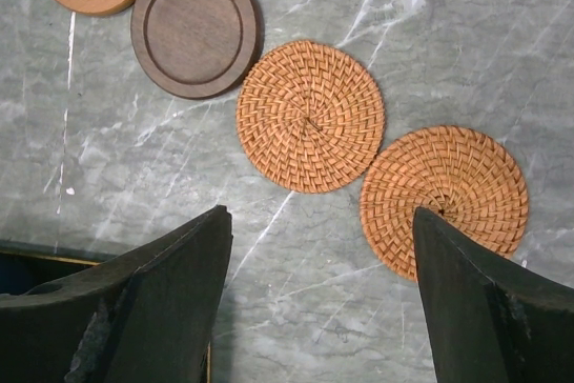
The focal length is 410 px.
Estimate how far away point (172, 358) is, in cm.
9.6
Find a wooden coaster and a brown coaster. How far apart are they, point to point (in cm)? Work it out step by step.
Wooden coaster: pixel (196, 19), depth ≈ 27.0 cm
Brown coaster: pixel (452, 172), depth ≈ 26.2 cm
Offset across the image ≈ 19.3 cm
Depth offset = 27.0 - 26.2 = 0.8 cm
Straight-line distance = √(offset across the image² + depth offset²) = √(19.3² + 0.8²) = 19.3 cm
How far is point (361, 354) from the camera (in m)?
0.297
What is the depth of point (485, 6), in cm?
25.1
